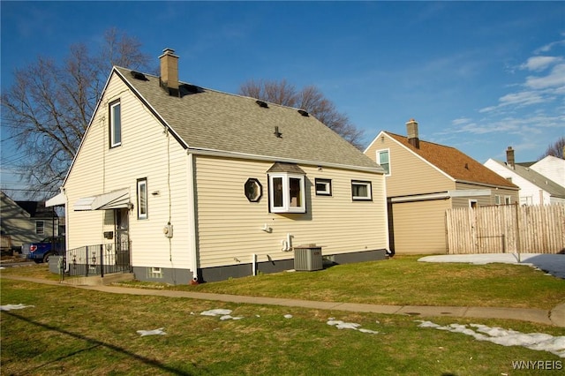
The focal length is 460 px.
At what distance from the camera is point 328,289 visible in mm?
11930

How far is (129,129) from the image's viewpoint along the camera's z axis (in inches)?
679

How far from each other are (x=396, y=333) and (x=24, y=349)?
6036 millimetres

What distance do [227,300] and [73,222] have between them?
41.6ft

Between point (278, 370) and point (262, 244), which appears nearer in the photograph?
point (278, 370)

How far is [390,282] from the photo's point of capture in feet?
41.7

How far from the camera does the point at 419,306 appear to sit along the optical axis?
9.43m

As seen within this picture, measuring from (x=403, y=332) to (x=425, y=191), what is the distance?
19306 millimetres

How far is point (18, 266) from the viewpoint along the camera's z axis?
29844 millimetres

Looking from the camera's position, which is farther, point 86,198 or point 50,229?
point 50,229

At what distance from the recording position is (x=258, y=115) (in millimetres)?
20594

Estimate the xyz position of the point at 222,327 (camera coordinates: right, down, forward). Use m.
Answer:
(-1.08, 2.52, 8.29)

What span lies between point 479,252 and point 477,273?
314 inches

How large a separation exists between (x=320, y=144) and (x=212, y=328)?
14.0 metres

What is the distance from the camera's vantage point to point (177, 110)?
16484 mm

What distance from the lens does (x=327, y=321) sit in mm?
8281

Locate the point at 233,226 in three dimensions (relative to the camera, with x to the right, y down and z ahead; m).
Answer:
(-1.63, 1.28, 15.23)

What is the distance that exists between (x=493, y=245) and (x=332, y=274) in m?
9.28

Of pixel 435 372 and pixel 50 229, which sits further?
pixel 50 229

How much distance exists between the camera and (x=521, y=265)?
14375mm

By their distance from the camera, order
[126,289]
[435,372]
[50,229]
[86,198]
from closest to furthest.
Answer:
1. [435,372]
2. [126,289]
3. [86,198]
4. [50,229]

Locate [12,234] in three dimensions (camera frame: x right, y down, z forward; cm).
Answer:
(-2777, 477, 4716)

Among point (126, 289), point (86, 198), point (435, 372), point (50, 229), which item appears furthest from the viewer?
point (50, 229)
